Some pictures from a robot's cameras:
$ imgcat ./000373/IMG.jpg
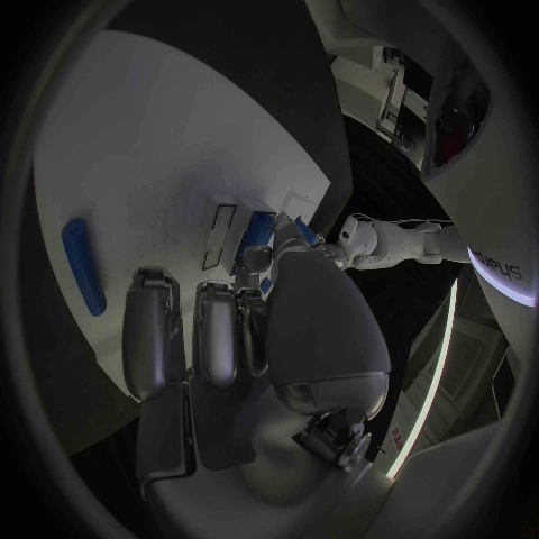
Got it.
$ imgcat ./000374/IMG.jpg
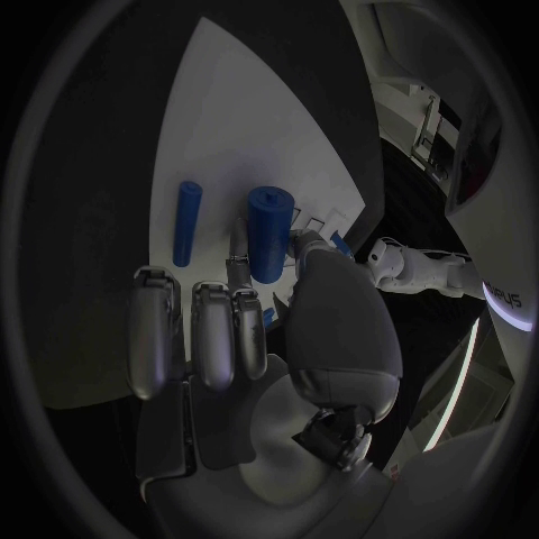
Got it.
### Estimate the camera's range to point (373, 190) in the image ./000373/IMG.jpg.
~102.4 cm

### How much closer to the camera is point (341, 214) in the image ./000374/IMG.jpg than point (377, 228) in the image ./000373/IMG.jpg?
10.6 cm

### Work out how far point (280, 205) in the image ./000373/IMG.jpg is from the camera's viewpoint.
~19.5 cm

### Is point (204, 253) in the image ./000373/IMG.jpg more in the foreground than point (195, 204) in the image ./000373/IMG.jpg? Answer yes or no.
no

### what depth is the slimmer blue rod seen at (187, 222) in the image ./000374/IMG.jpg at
~8.4 cm

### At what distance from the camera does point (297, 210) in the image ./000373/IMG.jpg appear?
~23.0 cm

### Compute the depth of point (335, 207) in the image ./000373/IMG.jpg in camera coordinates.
~46.4 cm

